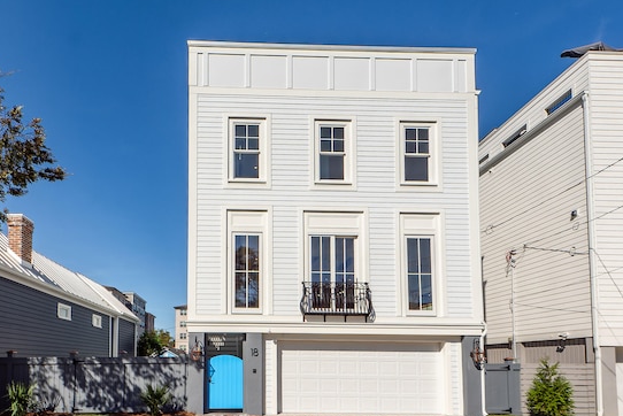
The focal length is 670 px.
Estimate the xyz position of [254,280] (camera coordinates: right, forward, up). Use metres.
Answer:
(-1.44, 16.86, -1.85)

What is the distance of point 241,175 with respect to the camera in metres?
17.3

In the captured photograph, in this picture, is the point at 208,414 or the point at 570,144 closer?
the point at 208,414

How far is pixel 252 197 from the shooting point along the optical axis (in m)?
17.1

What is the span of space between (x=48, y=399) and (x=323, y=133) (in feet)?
31.3

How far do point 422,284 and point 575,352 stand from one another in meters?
4.79

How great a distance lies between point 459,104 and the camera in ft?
58.5

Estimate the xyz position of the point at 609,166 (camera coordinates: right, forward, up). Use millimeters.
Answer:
(7925, 17800, 1116)

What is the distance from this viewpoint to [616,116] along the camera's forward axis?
17974 mm

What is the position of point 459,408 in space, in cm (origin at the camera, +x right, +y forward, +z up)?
(370, 1674, -502)

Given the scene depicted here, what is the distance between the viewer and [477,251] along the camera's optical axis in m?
17.3

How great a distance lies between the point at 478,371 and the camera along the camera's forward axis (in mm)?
16806

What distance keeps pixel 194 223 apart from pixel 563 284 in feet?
34.2

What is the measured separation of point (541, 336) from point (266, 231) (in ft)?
29.9

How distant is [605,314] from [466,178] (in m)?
4.94

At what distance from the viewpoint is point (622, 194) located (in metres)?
17.7

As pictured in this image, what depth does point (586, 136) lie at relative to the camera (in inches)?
710

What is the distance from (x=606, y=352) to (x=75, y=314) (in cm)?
1710

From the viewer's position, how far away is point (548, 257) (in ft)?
65.0
